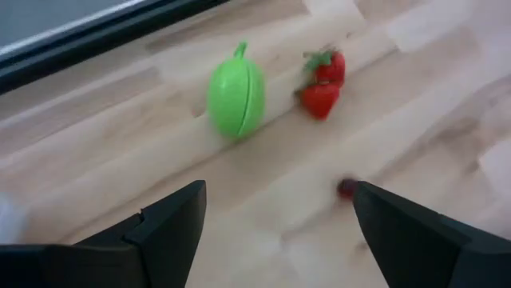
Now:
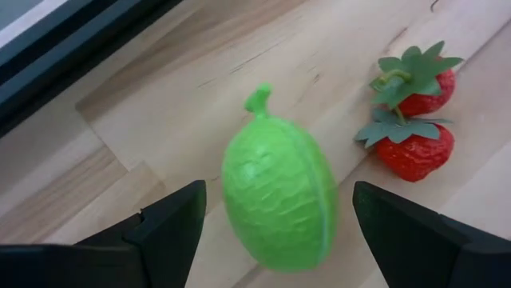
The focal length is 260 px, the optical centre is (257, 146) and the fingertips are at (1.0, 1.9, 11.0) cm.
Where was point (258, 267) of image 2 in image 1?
[225, 149]
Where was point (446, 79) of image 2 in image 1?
[337, 61]
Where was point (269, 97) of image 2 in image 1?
[246, 49]
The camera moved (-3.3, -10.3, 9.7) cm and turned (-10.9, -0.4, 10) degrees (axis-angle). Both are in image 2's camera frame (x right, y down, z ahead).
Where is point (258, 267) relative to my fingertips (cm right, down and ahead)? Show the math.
Match in image 1: (225, 149)
Lens distortion: small
Corrected for the turn = (225, 149) rotated by (10.9, 0.4, -10) degrees = (223, 105)
Shift in y = 105 - 267 = -162 px
Pixels from centre = 105 - 146 = -41 px
Depth = (focal length · move down - pixels from centre · move ahead) / shift = (260 · (-10.3) - (-41) · 9.7) / (-162) = (-2678 - (-397.7)) / (-162) = -2280.3 / (-162) = 14.1 cm
Right of the camera = (x - centre x) · depth / focal length = (258 - 257) · 14.1 / 260 = 0.1 cm
Down from the camera = (y - centre y) · depth / focal length = (267 - 146) · 14.1 / 260 = 6.6 cm
Offset = (right, down, depth) - fingertips = (0.1, 6.6, 14.1) - (1.0, 1.9, 11.0) = (-0.9, 4.7, 3.1) cm
Would the fingertips close on that exact spot? no
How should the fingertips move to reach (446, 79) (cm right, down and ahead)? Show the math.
Match in image 1: (337, 61)
Lens distortion: small
Corrected for the turn = (337, 61) rotated by (10.9, 0.4, -10) degrees = (324, -13)
Shift in x = 324 - 446 = -122 px
Pixels from centre = 324 - 257 = 67 px
Depth = (focal length · move right - pixels from centre · move ahead) / shift = (260 · (-3.3) - 67 · 9.7) / (-122) = (-858 - 649.9) / (-122) = -1507.9 / (-122) = 12.4 cm
Right of the camera ≈ 9.2 cm
Down from the camera ≈ -3.3 cm
Offset = (right, down, depth) - fingertips = (9.2, -3.3, 12.4) - (1.0, 1.9, 11.0) = (8.2, -5.2, 1.4) cm
Would the fingertips close on that exact spot? no
